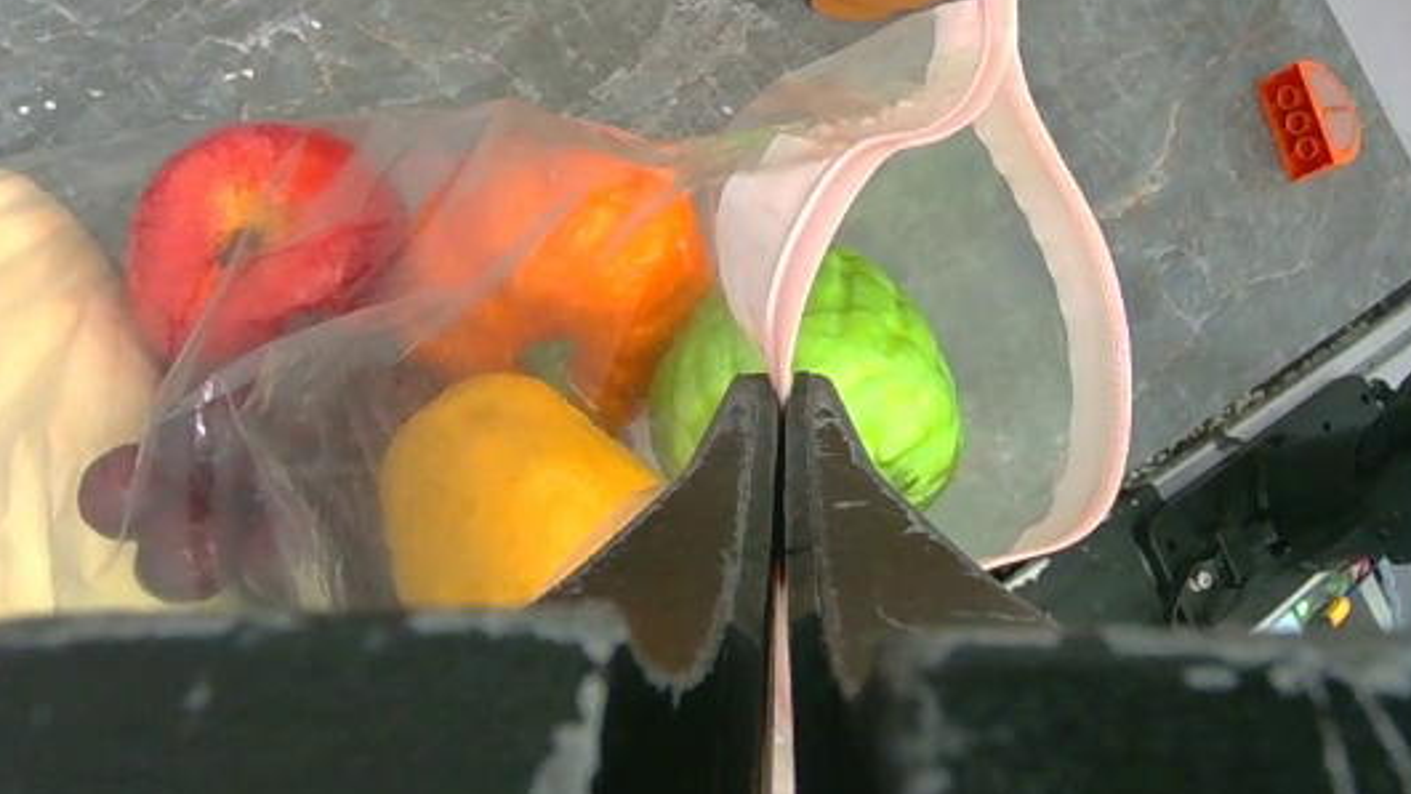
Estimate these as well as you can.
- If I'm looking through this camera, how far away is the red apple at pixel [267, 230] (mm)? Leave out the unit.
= 330
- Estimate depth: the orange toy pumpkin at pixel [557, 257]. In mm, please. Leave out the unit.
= 260
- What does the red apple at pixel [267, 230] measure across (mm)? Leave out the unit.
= 79
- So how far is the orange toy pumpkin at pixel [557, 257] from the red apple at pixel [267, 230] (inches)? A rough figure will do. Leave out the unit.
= 5
